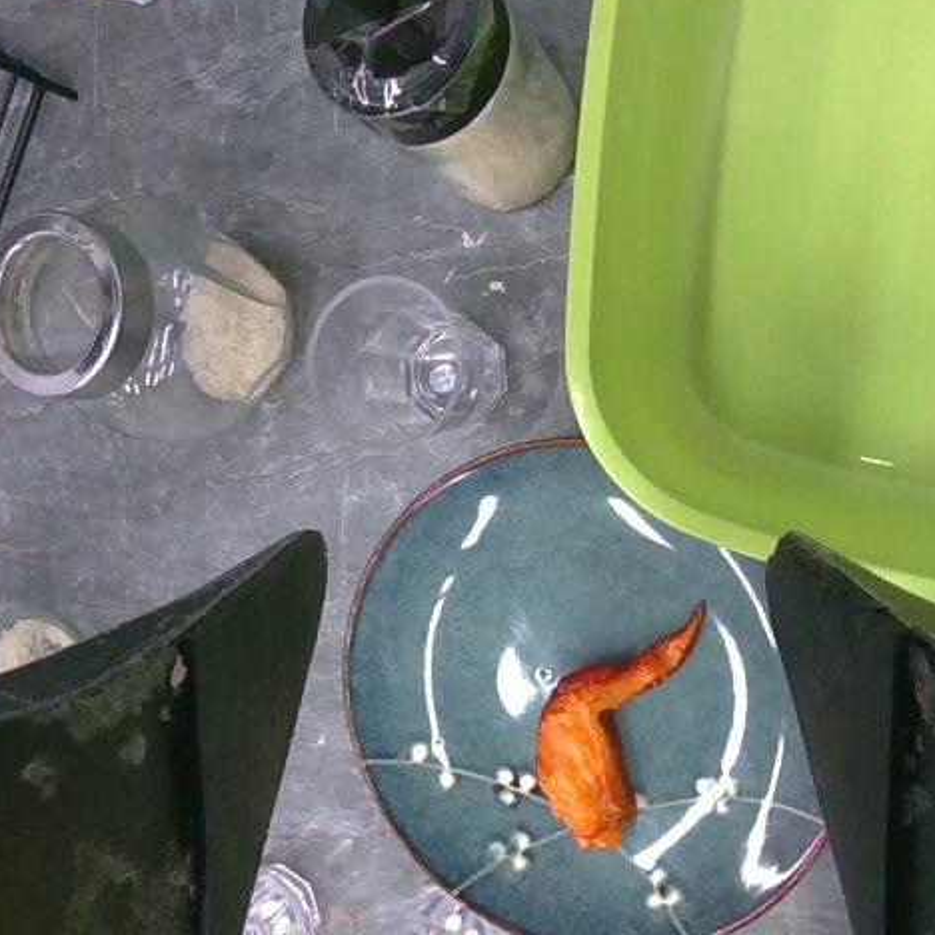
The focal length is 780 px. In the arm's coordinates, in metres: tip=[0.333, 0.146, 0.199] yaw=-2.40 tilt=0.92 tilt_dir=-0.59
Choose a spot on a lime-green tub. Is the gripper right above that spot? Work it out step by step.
Lime-green tub: at (884, 246)
Where the gripper would land: (640, 514)
Gap right in the image ≈ 0.082 m
Gap up in the image ≈ 0.097 m
Image right, in the arm's axes = (cos(yaw), sin(yaw)) = (cos(-2.40), sin(-2.40)) = (-0.737, -0.675)
Image up, in the arm's axes = (-sin(yaw), cos(yaw)) = (0.675, -0.737)
Move = gap right × image right + gap up × image up = 0.082 × (-0.737, -0.675) + 0.097 × (0.675, -0.737) = (0.005, -0.127) m
Target = tip + move = (0.333, 0.146) + (0.005, -0.127) = (0.338, 0.019) m
Length of the move = √(0.005² + (-0.127)²) = 0.127 m
Lined up (within 0.02 m)? 0.127 ≥ 0.02, so no
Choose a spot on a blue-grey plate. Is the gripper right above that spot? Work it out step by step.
Blue-grey plate: at (520, 574)
Where the gripper would land: (640, 514)
Gap right in the image ≈ -0.066 m
Gap up in the image ≈ -0.032 m
Image right, in the arm's axes = (cos(yaw), sin(yaw)) = (cos(-2.40), sin(-2.40)) = (-0.737, -0.675)
Image up, in the arm's axes = (-sin(yaw), cos(yaw)) = (0.675, -0.737)
Move = gap right × image right + gap up × image up = -0.066 × (-0.737, -0.675) + (-0.032) × (0.675, -0.737) = (0.027, 0.068) m
Target = tip + move = (0.333, 0.146) + (0.027, 0.068) = (0.360, 0.214) m
Length of the move = √(0.027² + 0.068²) = 0.073 m
Lined up (within 0.02 m)? 0.073 ≥ 0.02, so no
